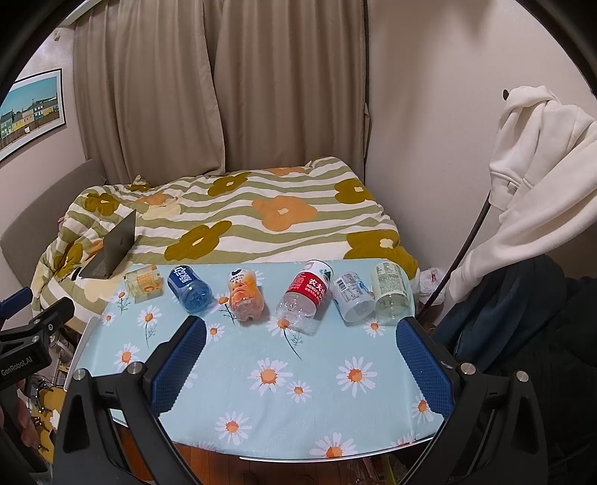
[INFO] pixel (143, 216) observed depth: 102.6 cm
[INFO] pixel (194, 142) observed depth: 131.0 cm
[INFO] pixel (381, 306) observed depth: 37.8 cm
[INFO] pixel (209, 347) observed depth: 35.5 cm
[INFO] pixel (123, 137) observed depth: 119.4 cm
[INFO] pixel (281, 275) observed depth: 48.8 cm
